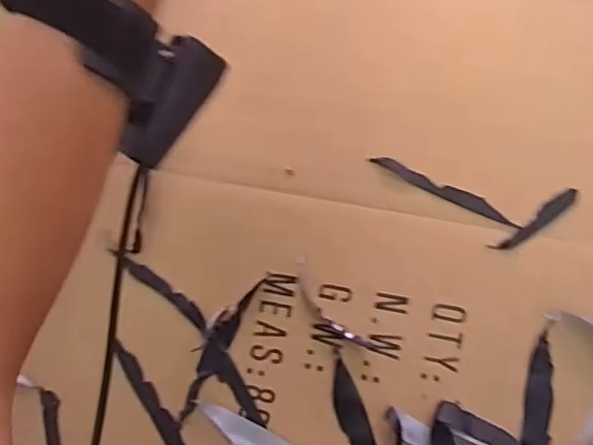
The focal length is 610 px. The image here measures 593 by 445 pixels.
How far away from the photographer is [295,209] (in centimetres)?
37.9

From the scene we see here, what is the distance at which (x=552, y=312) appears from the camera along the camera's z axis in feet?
1.137

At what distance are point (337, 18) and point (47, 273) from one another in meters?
0.241

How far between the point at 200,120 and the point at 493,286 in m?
0.206

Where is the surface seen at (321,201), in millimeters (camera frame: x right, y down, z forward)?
(15, -12, 377)

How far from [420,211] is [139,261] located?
0.176 metres

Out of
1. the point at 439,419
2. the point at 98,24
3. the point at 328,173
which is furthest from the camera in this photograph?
the point at 328,173

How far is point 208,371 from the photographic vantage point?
36.9 centimetres

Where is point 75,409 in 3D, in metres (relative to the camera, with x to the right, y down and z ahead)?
(-0.138, 0.117, 0.384)

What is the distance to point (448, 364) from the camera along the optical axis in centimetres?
35.3

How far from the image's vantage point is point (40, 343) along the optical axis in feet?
1.259

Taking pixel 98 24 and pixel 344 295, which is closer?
pixel 98 24

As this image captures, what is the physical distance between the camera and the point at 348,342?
361mm

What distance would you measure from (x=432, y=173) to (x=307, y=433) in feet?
0.618

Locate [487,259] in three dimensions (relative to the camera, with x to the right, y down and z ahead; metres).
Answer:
(0.113, 0.022, 0.357)

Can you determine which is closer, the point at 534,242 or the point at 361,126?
the point at 534,242

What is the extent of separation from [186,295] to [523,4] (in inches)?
10.82

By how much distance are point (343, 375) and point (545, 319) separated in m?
0.121

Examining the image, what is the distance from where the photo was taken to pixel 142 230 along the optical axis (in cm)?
38.7

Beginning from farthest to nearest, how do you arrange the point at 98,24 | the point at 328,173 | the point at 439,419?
the point at 328,173
the point at 439,419
the point at 98,24

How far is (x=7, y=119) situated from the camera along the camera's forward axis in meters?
0.246

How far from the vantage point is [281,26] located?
0.392 meters

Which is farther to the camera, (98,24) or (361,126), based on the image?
(361,126)
